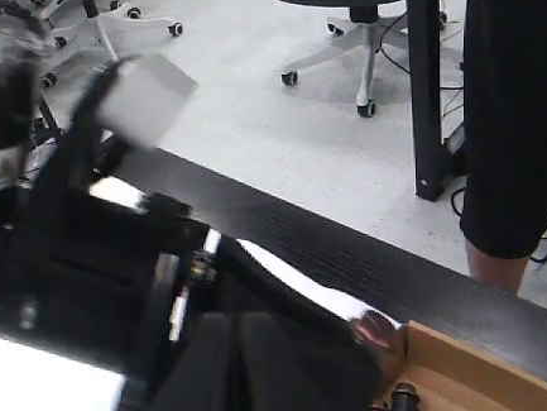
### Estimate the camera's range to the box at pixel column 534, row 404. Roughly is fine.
Approximately 44 cm.

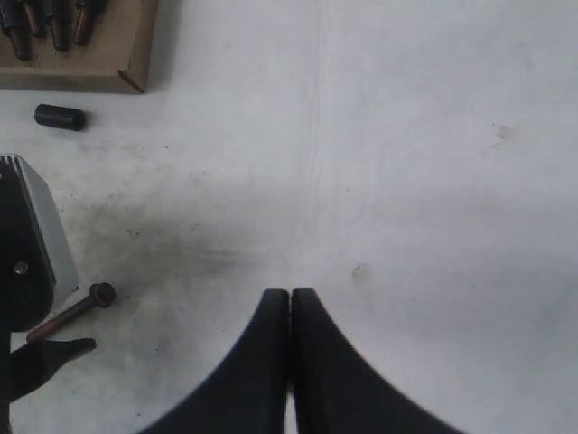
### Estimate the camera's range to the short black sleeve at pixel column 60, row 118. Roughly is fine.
Approximately 36 cm.

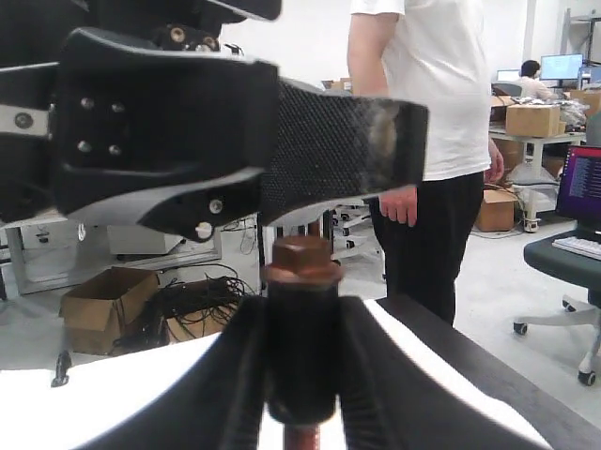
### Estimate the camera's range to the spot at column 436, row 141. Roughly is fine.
Approximately 102 cm.

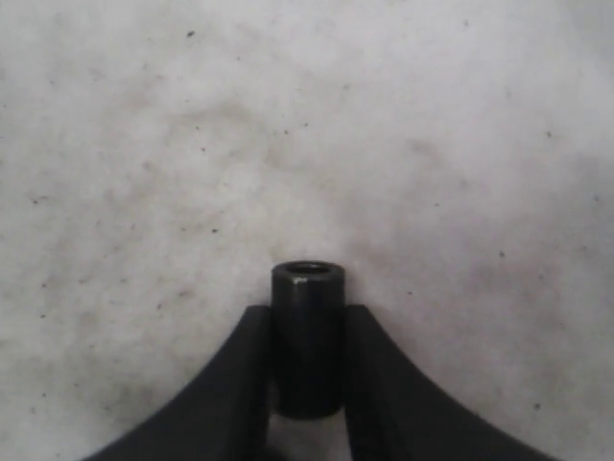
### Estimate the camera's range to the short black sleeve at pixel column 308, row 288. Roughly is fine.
Approximately 10 cm.

